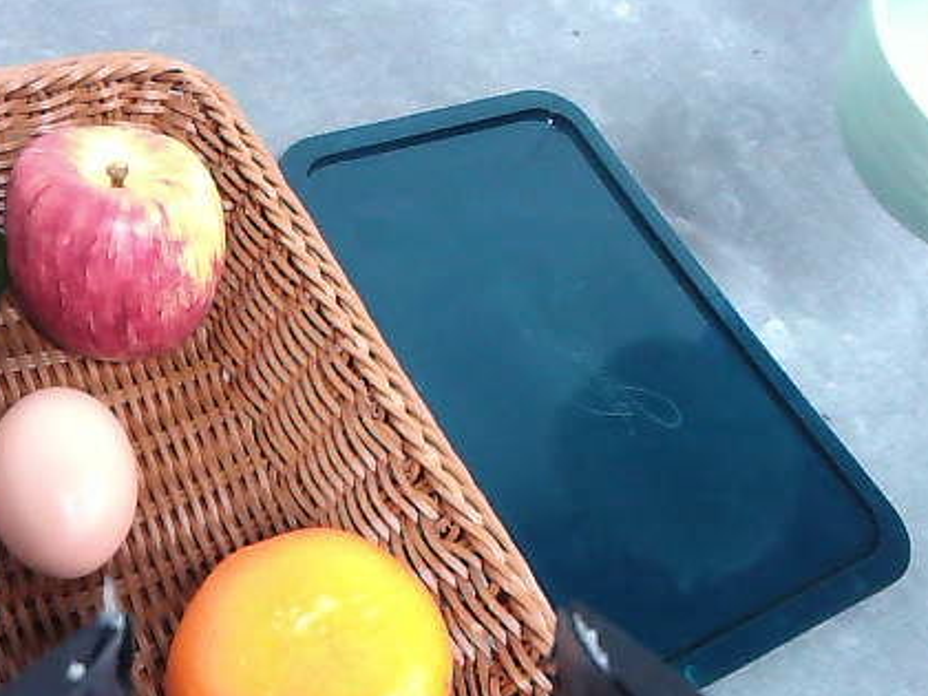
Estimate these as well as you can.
| the apple span across | 0.068 metres |
| Euclidean distance the orange at (308,677) to the apple at (116,237) | 0.142 metres |
| est. distance the egg at (62,482) to the tray at (591,378) | 0.220 metres |
